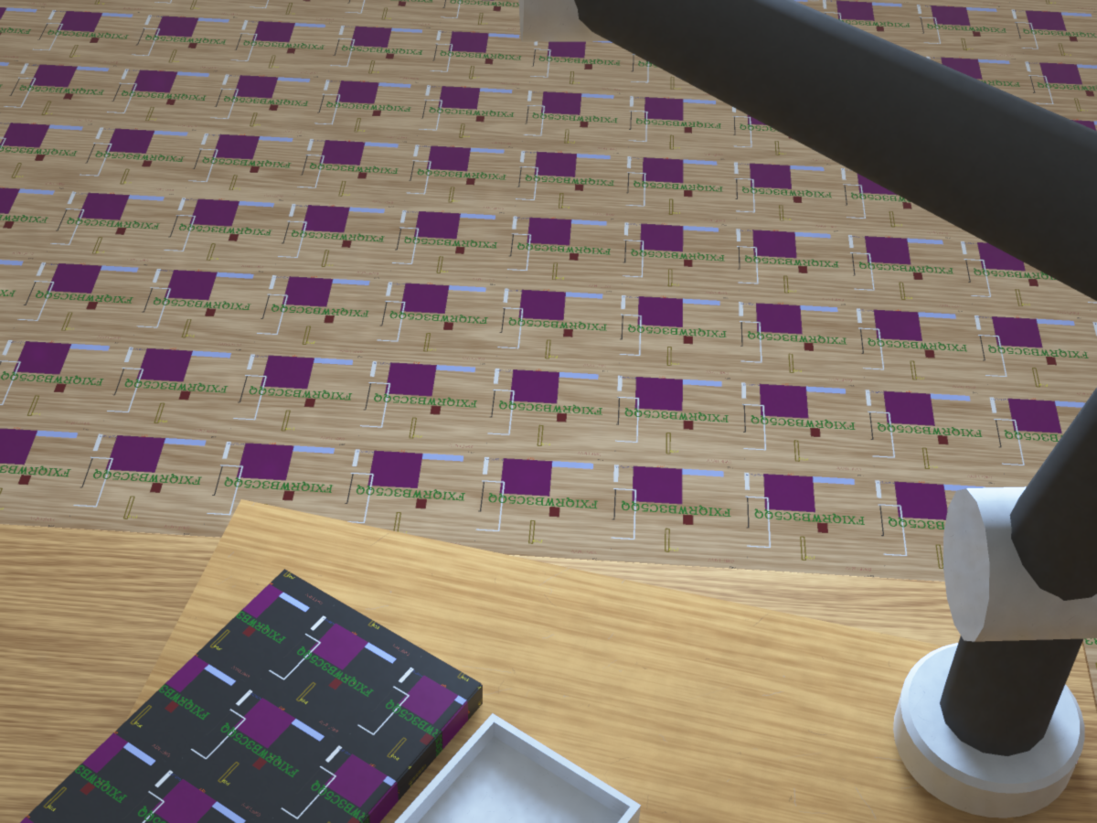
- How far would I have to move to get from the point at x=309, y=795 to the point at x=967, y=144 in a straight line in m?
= 0.533
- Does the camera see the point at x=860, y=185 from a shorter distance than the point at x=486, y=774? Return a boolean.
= False
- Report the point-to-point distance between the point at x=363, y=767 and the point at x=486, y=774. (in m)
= 0.077
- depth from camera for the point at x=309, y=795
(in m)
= 0.987
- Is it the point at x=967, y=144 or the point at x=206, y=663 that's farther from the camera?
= point at x=206, y=663
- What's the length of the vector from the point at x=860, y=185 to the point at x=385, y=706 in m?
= 2.061
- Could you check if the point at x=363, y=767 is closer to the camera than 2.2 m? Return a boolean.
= True
